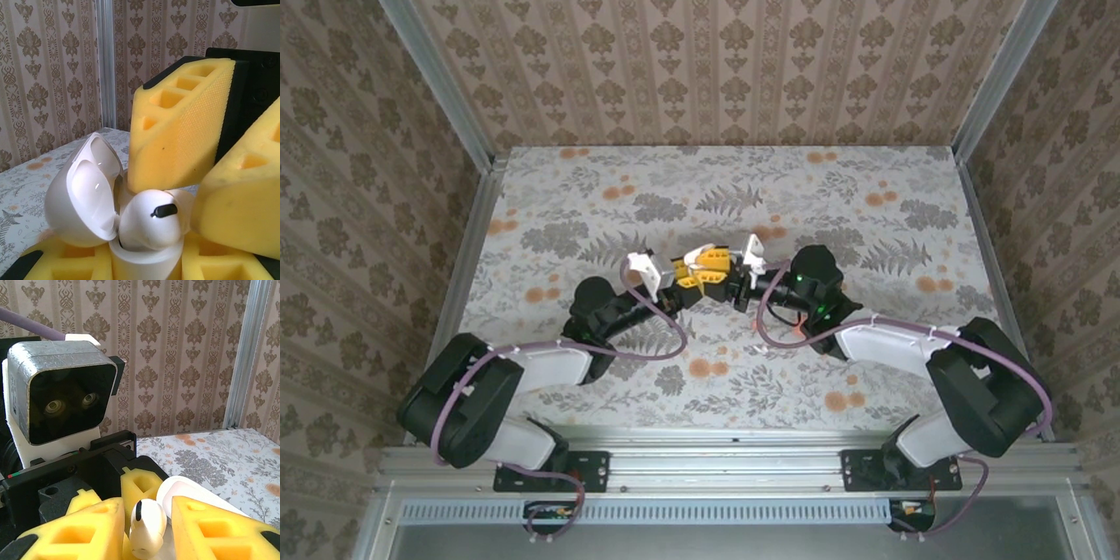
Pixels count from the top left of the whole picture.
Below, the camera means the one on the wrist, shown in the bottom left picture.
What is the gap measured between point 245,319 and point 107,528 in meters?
0.781

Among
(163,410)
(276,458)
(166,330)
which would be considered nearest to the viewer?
(276,458)

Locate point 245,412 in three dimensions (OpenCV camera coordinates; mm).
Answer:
(363, -26, 781)

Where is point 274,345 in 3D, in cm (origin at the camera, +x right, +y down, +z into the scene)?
(38.4, -21.2, 64.3)

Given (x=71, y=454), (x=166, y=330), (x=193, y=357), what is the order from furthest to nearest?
1. (x=193, y=357)
2. (x=166, y=330)
3. (x=71, y=454)

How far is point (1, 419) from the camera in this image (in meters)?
0.159

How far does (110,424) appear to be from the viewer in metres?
0.715

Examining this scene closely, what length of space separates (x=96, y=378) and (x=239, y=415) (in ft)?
2.529

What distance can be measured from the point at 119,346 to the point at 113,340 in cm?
2.2

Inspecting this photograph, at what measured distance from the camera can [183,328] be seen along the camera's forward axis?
25.85 inches

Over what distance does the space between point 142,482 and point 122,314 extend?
1.863 feet

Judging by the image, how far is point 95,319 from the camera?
0.588 meters

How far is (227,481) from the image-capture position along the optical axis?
0.493m

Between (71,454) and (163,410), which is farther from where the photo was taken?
(163,410)

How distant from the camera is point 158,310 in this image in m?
0.619

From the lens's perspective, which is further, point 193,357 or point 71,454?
point 193,357

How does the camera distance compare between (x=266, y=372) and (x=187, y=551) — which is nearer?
(x=187, y=551)

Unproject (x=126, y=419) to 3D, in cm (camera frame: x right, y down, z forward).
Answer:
(-4.2, -0.2, 72.2)

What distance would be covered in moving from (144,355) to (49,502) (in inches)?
23.36

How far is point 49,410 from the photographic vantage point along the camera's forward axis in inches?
4.71

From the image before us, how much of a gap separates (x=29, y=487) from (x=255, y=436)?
2.324ft

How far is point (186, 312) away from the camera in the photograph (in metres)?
0.640

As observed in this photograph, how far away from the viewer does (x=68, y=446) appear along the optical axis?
0.506 ft
